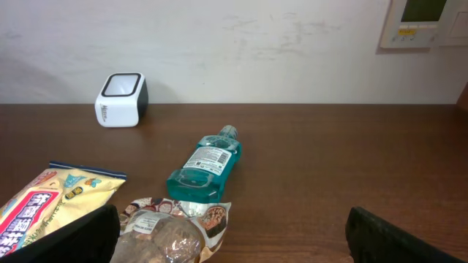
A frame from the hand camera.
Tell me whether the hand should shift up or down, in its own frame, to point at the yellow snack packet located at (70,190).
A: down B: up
A

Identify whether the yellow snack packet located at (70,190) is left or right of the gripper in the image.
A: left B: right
A

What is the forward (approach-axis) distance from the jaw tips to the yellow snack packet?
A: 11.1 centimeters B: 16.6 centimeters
B

